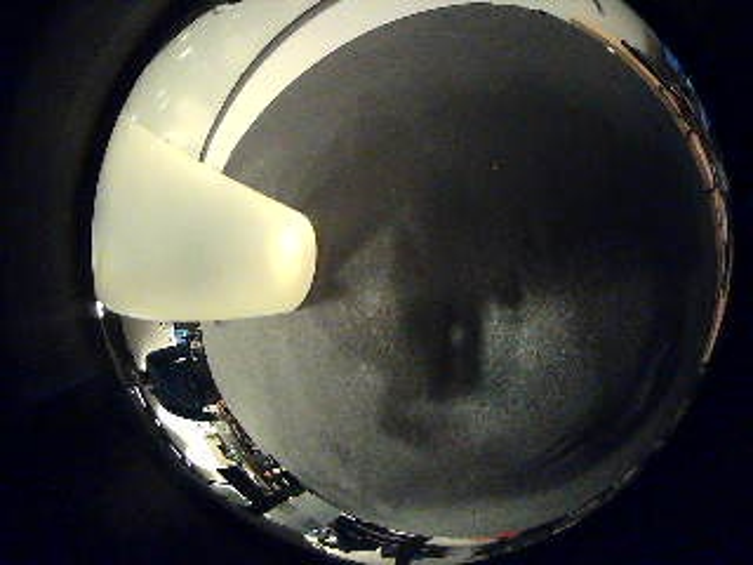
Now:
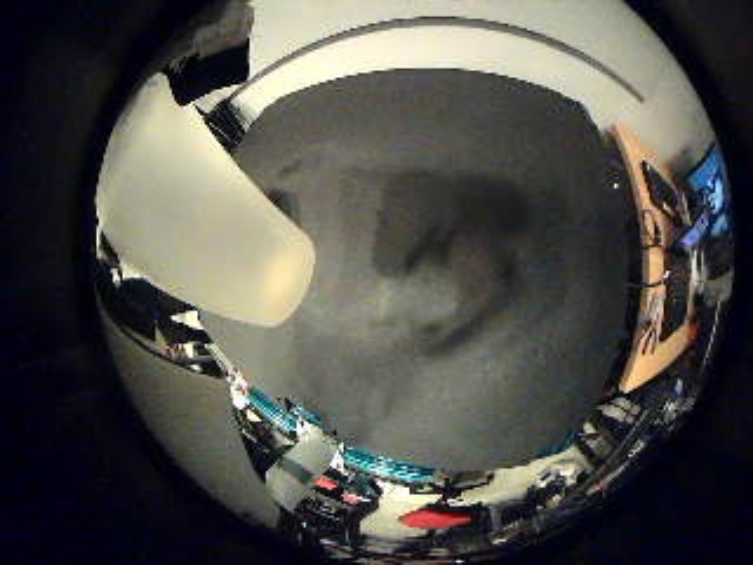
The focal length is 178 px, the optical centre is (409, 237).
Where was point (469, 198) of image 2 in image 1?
[362, 138]
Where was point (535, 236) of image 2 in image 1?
[527, 145]
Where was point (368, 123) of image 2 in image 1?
[273, 127]
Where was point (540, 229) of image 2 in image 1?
[532, 129]
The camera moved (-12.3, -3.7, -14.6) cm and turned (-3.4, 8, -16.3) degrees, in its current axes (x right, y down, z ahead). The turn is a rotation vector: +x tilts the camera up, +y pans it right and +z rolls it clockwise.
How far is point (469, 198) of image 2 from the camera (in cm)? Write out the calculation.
Same point in image 1: (362, 138)
Lens distortion: too large to triangulate
Depth: about 26.5 cm
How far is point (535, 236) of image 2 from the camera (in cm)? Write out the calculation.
Same point in image 1: (527, 145)
Lens distortion: too large to triangulate
Depth: about 23.6 cm
